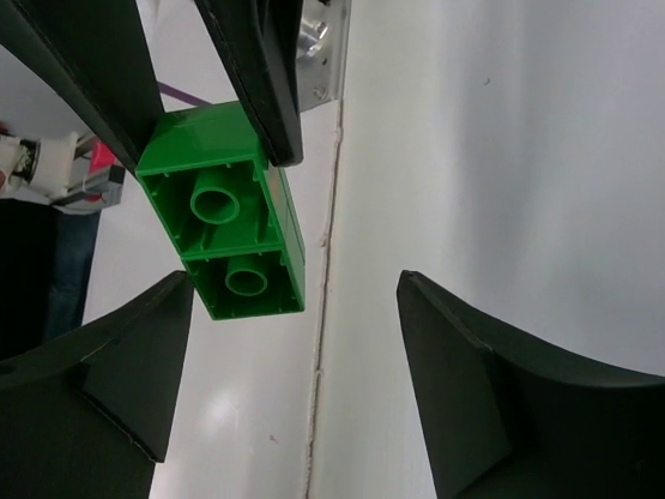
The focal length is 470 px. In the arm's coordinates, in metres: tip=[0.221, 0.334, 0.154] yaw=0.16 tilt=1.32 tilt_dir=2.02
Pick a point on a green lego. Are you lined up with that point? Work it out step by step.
Green lego: at (223, 204)
Where the gripper would land if it went straight down: (293, 285)
Offset right in the image ≈ 0.007 m (measured in the arm's xy plane; from this camera angle, the point appears left of the landing spot)
Offset up in the image ≈ 0.017 m
Image right, in the arm's axes = (cos(yaw), sin(yaw)) = (cos(0.16), sin(0.16)) = (0.987, 0.159)
Image up, in the arm's axes = (-sin(yaw), cos(yaw)) = (-0.159, 0.987)
Move = offset right × image right + offset up × image up = 0.007 × (0.987, 0.159) + 0.017 × (-0.159, 0.987) = (0.004, 0.018) m
Goal = tip + move = (0.221, 0.334) + (0.004, 0.018) = (0.225, 0.352) m
Length of the move = √(0.004² + 0.018²) = 0.018 m
Lined up (within 0.02 m)? 0.018 < 0.02, so yes
